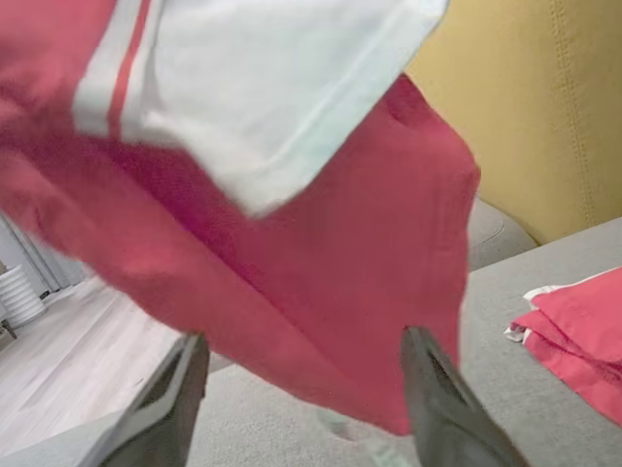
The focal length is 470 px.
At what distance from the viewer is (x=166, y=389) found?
8.9 cm

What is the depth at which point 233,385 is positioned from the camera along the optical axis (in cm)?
40.2

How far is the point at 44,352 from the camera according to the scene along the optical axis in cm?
226.1

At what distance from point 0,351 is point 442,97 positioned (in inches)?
113.18

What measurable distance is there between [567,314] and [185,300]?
228 millimetres

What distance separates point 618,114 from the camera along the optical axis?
1.694 ft

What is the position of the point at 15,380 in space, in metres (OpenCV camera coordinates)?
(-1.343, 0.659, 2.029)

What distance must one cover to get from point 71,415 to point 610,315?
1.585 m

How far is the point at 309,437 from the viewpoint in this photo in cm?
28.5

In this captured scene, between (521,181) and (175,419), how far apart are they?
64.2cm

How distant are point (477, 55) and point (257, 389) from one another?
1.753 ft

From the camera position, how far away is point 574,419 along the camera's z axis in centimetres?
22.7

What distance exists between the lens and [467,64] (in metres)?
0.709

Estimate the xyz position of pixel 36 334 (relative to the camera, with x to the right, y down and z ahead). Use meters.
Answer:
(-1.630, 0.592, 2.702)

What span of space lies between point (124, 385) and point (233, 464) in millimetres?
1358

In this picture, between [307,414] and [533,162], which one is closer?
[307,414]

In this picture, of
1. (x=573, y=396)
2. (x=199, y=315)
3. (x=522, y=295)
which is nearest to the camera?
(x=199, y=315)

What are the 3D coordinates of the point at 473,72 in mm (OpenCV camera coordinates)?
(223, -218, 696)

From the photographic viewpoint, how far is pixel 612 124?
520mm

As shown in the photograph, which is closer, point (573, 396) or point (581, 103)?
point (573, 396)

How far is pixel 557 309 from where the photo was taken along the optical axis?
278mm

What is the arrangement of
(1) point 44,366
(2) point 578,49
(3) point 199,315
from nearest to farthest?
(3) point 199,315 < (2) point 578,49 < (1) point 44,366

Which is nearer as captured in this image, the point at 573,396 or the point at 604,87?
the point at 573,396
